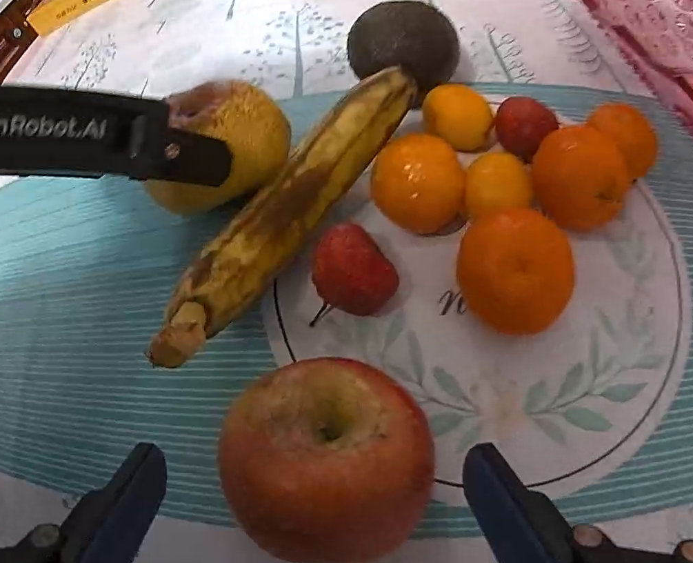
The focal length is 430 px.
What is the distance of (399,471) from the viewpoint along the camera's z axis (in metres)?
0.11

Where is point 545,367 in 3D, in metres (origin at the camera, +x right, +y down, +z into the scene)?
(0.081, 0.033, 0.155)

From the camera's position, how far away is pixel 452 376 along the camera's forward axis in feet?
0.52

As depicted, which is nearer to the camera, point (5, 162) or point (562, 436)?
point (5, 162)

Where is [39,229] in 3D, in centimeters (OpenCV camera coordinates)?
(-21.7, -4.4, 24.3)

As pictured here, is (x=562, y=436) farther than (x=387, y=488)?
Yes

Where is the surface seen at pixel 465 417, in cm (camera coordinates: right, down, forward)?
(4.7, 5.1, 15.2)

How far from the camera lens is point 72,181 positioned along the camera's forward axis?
0.26 meters

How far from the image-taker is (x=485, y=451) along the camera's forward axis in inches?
4.03

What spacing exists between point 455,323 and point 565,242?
5.6 centimetres

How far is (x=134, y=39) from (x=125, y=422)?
36.9 centimetres

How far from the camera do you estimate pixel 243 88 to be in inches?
6.67

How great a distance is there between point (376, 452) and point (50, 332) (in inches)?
8.14

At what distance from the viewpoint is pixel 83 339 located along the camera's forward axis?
0.643 feet

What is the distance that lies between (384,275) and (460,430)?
0.217 ft

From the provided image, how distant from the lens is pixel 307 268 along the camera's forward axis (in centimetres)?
19.0

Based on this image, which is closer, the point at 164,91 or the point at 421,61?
the point at 421,61

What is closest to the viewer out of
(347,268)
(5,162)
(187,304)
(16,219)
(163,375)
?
(5,162)

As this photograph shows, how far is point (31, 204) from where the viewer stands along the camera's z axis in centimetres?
25.8

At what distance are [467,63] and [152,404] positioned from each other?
0.861ft

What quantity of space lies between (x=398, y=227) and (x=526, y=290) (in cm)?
7.2

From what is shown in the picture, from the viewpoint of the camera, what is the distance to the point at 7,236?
0.822ft

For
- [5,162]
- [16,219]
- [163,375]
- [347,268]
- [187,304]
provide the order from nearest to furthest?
[5,162] < [187,304] < [347,268] < [163,375] < [16,219]
